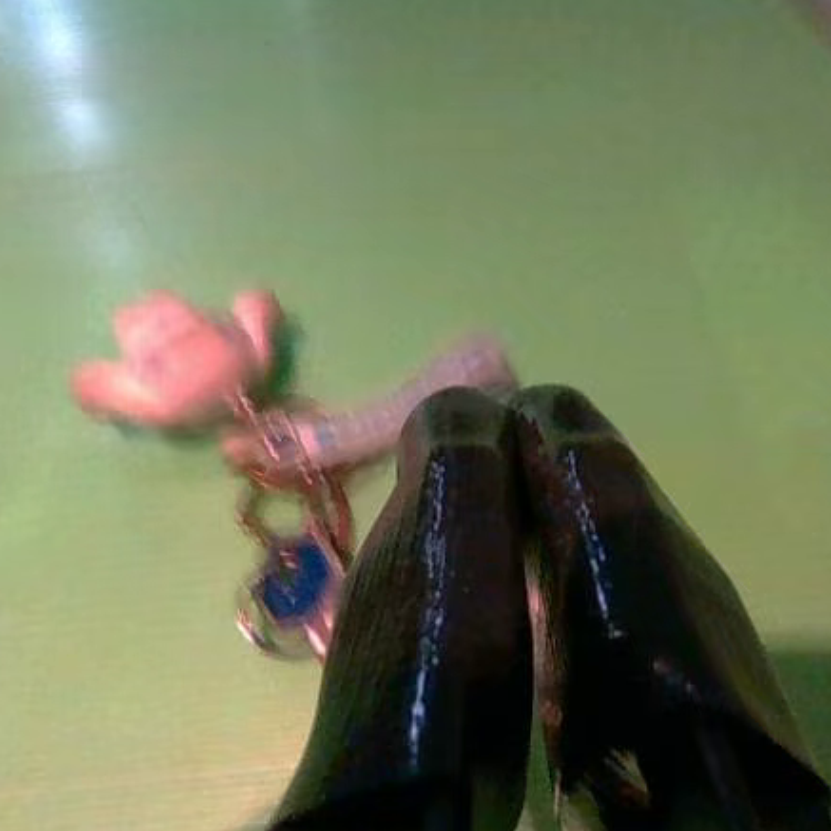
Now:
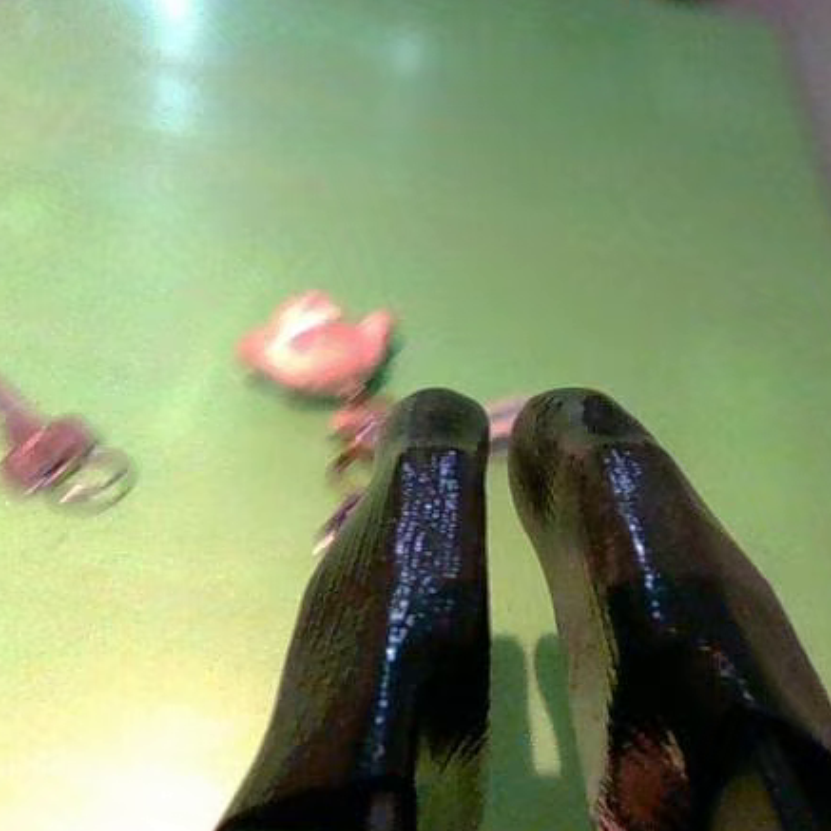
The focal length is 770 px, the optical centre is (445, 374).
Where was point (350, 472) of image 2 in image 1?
[265, 507]
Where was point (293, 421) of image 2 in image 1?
[171, 465]
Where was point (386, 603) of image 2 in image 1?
on the gripper
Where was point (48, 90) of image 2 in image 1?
out of view
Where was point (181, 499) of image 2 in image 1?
[42, 624]
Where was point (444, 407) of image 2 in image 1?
on the gripper
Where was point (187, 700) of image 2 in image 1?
out of view
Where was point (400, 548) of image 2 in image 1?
on the gripper
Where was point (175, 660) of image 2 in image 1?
out of view
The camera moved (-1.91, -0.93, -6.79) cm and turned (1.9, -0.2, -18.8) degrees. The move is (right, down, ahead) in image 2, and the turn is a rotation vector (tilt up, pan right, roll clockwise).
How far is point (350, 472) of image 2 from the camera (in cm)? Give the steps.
Match in image 1: (265, 507)
Lens distortion: small
Without the rotation = (265, 507) rotated by (-1.9, 0.2, 18.8) degrees = (229, 468)
Parallax in x = 229 - 350 = -121 px
Pixels from centre = 229 - 445 = -216 px
Depth = (focal length * move right - pixels from centre * move ahead) / parallax = (770 * (-1.91) - (-216) * (-6.79)) / (-121) = (-1470.7 - 1466.64) / (-121) = -2937.34 / (-121) = 24.3 cm
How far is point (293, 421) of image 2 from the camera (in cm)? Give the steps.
Match in image 1: (171, 465)
Lens distortion: small
Without the rotation = (171, 465) rotated by (-1.9, 0.2, 18.8) degrees = (154, 397)
Parallax in x = 154 - 293 = -139 px
Pixels from centre = 154 - 445 = -291 px
Depth = (focal length * move right - pixels from centre * move ahead) / parallax = (770 * (-1.91) - (-291) * (-6.79)) / (-139) = (-1470.7 - 1975.89) / (-139) = -3446.59 / (-139) = 24.8 cm
